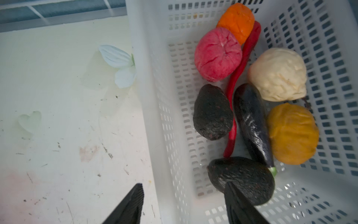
the food at (217, 54) relative to the jaws, all three axes please
[a] 5.2 centimetres to the left, then 8.2 centimetres down, then 13.0 centimetres forward
[b] 5.2 centimetres to the right, then 8.2 centimetres down, then 13.0 centimetres forward
[c] 5.2 centimetres to the left, then 8.2 centimetres up, then 13.0 centimetres forward
[d] 5.2 centimetres to the right, then 8.2 centimetres up, then 13.0 centimetres forward
[d]

